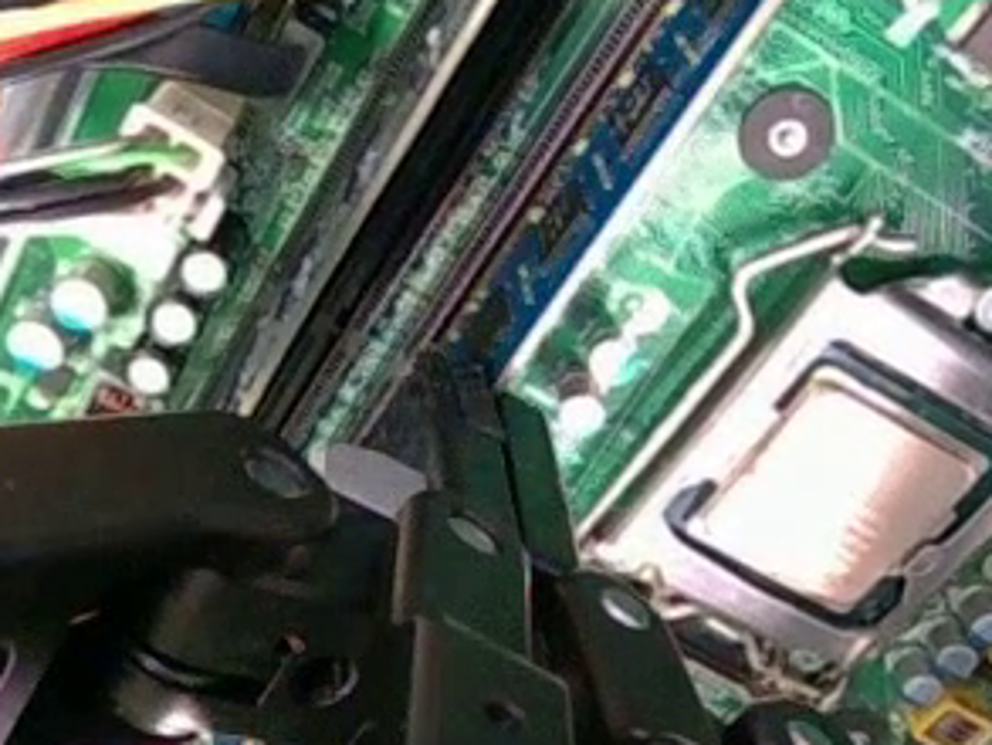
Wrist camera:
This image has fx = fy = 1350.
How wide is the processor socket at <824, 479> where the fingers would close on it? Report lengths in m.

Best guess: 0.056 m.

